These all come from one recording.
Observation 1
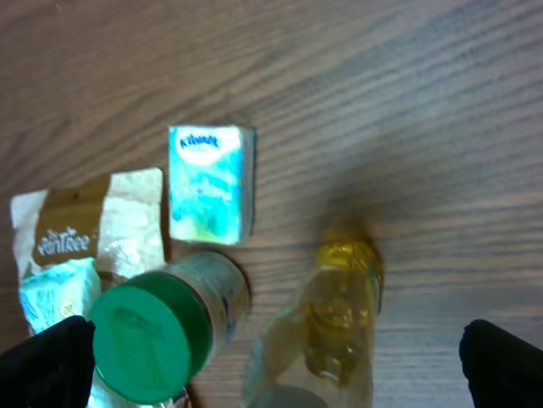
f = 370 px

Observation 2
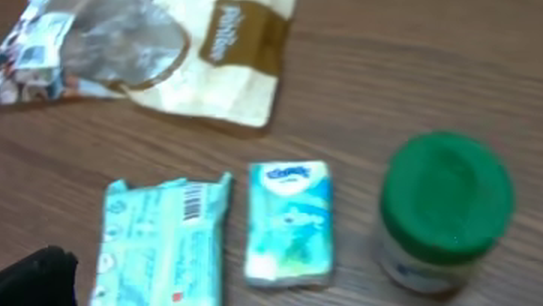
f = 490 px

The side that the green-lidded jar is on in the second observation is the right.
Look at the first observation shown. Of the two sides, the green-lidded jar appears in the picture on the left.
